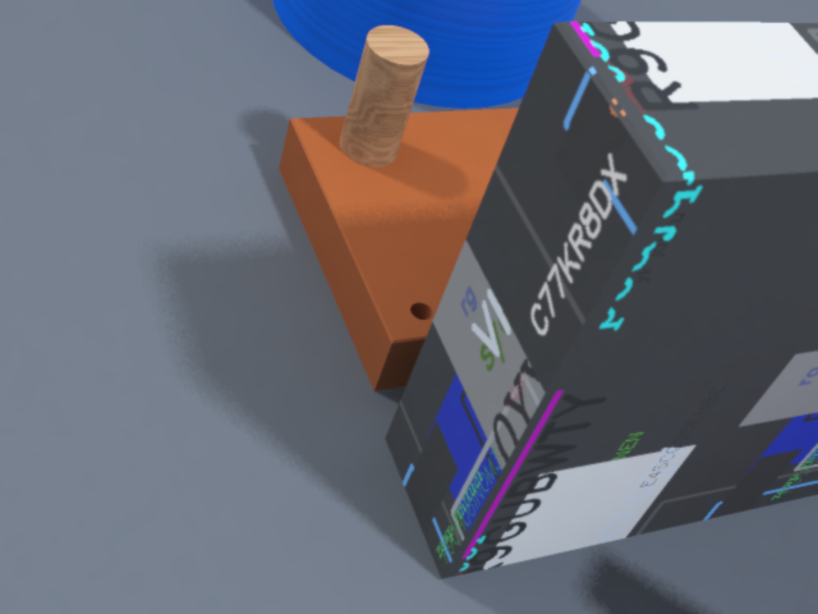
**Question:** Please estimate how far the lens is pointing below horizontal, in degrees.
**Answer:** 45°.

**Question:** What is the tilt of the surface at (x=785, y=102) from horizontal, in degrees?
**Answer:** 0°.

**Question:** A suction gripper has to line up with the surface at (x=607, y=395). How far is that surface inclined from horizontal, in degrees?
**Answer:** 90°.

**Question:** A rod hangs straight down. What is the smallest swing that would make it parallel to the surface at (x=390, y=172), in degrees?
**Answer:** 88°.

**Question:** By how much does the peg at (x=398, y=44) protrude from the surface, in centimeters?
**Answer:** 3 cm.

